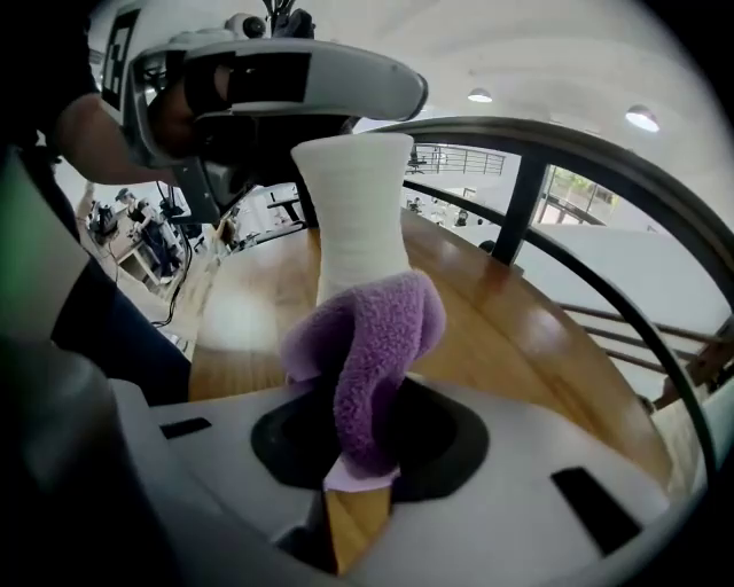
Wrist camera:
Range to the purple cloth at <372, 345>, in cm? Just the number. 7.6
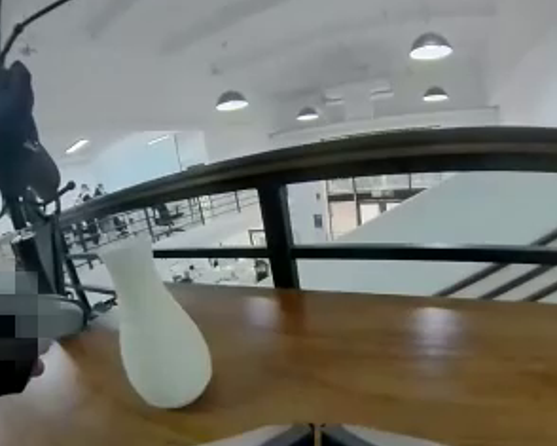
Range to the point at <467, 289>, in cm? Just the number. 167.1
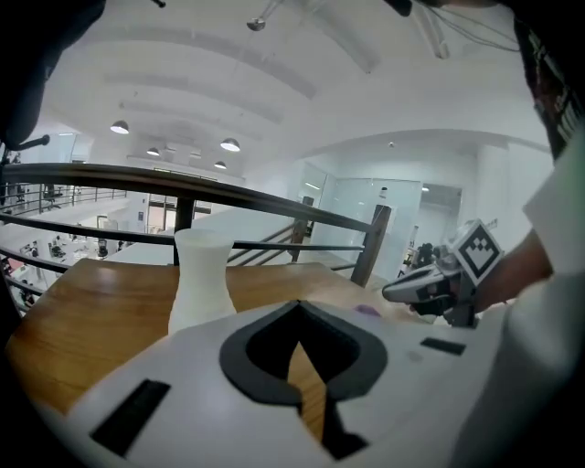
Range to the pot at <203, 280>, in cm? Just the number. 11.4
